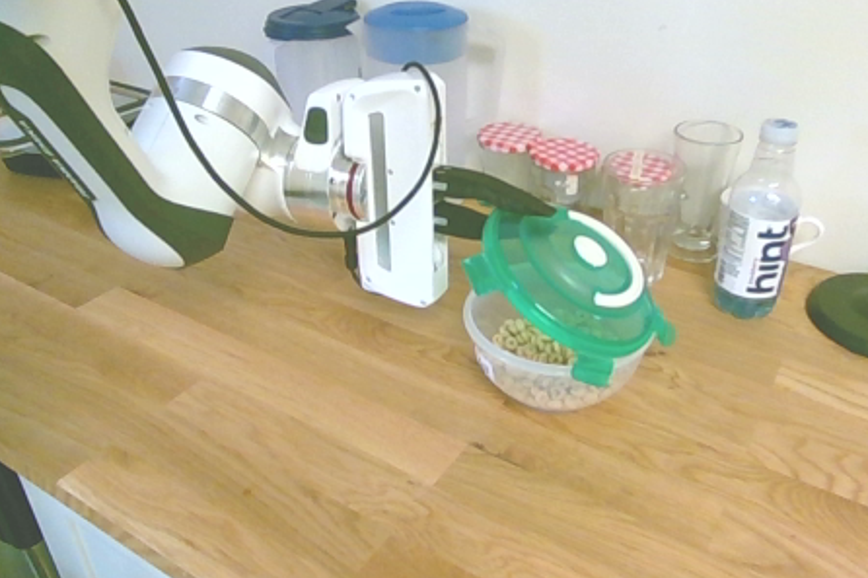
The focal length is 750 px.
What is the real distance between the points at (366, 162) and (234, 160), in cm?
10.5
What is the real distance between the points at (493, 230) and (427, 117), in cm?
10.4
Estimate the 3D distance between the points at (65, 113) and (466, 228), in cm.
29.9
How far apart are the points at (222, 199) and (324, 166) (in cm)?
8.5
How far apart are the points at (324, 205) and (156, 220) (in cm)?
13.8
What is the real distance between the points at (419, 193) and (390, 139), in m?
0.050
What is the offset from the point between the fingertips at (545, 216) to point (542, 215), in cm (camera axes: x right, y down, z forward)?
-0.4, -0.1, -1.2
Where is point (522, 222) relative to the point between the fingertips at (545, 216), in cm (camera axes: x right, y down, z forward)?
-1.9, 0.5, -0.2
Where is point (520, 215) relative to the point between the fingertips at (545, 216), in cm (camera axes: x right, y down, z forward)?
-1.9, -0.2, 1.1
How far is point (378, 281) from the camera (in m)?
0.666
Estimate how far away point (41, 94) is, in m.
0.420
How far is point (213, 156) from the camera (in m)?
0.563
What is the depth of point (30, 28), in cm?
39.8
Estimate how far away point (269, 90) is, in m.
0.604
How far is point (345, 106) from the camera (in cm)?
59.6
